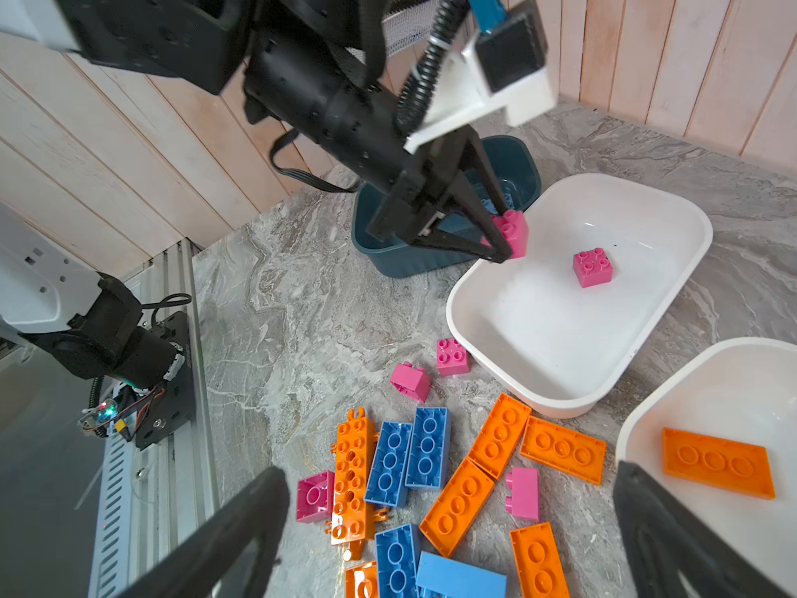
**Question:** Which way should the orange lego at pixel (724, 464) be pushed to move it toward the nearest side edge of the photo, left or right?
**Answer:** Right

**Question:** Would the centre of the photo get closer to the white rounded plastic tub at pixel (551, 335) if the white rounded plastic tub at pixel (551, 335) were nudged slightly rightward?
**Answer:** No

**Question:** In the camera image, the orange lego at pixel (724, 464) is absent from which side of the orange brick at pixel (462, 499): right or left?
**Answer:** Left

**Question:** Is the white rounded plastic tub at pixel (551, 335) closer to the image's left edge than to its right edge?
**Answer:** No

